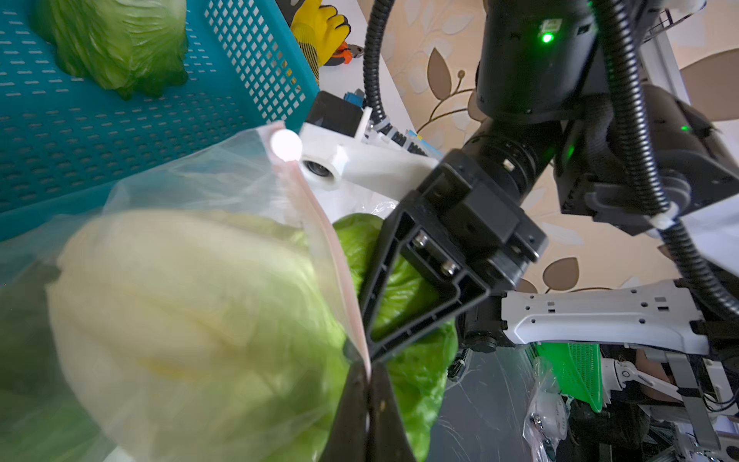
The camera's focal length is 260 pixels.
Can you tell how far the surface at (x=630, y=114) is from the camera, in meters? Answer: 0.110
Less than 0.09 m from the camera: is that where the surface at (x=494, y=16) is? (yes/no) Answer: No.
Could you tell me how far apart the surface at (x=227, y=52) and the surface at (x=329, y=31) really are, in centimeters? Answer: 21.2
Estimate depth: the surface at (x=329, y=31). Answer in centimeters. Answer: 47.2
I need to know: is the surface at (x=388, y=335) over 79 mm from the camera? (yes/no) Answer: Yes.
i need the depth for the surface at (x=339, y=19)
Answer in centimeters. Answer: 49.3
